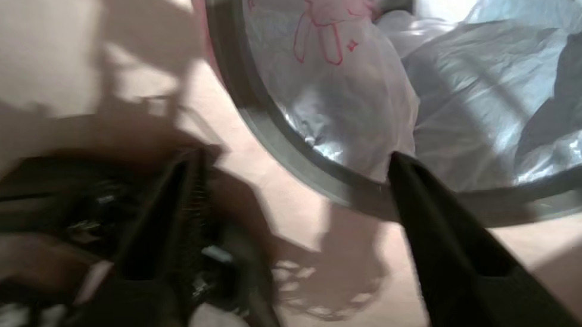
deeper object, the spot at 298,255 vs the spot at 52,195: the spot at 298,255
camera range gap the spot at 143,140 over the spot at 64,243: 8.9 in
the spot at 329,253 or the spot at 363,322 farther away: the spot at 363,322
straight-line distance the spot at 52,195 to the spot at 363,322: 26.6 in
